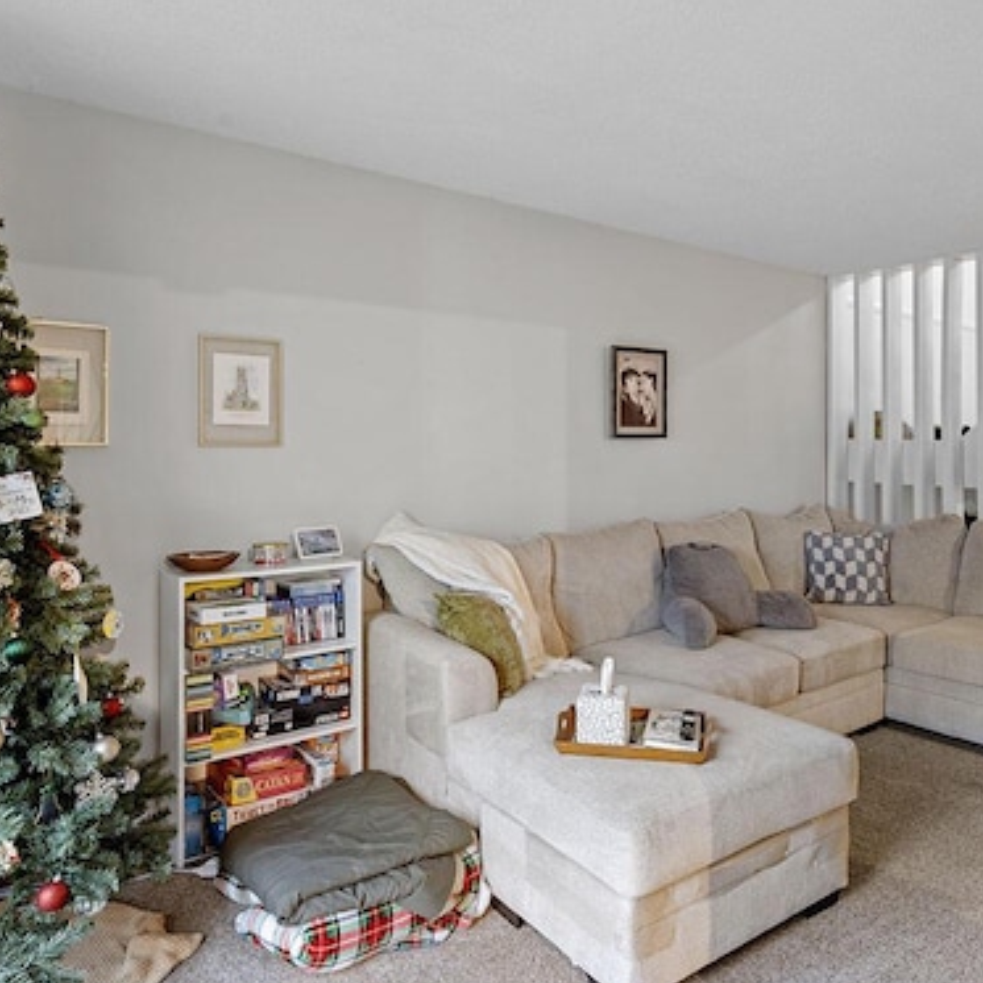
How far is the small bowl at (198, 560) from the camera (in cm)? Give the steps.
Edge pixels: (165, 560), (239, 558)
Real size: about 24.1 cm
Size in the image = sqrt((239 - 165)^2 + (560 - 558)^2) = 74 px
Focal length: about 790 px
Depth = focal length * real size / size in the image = 790 * 24.1 / 74 = 257.3 cm
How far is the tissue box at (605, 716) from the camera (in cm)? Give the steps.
Edge pixels: (595, 686), (595, 745)
Real size: about 16.3 cm
Size in the image = 745 - 686 = 59 px
Depth = focal length * real size / size in the image = 790 * 16.3 / 59 = 218.3 cm
